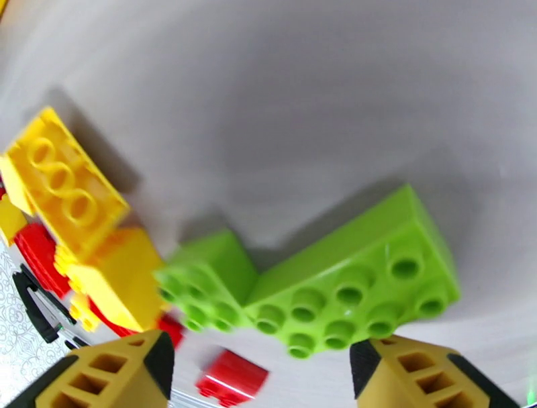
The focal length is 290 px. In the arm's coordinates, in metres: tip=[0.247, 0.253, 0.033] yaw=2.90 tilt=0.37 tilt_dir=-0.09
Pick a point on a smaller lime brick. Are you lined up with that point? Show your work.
Smaller lime brick: pixel (209, 276)
Going straight down, the gripper lands at: (292, 303)
Error right in the picture ≈ -0.022 m
Error up in the picture ≈ 0.027 m
Picture right, in the arm's axes = (cos(yaw), sin(yaw)) = (cos(2.90), sin(2.90)) = (-0.971, 0.239)
Picture up, in the arm's axes = (-sin(yaw), cos(yaw)) = (-0.239, -0.971)
Move = error right · picture right + error up · picture up = -0.022 · (-0.971, 0.239) + 0.027 · (-0.239, -0.971) = (0.015, -0.031) m
Goal = tip + move = (0.247, 0.253) + (0.015, -0.031) = (0.262, 0.222) m
Distance to move = √(0.015² + (-0.031)²) = 0.034 m
Lined up (within 0.02 m)? 0.034 ≥ 0.02, so no
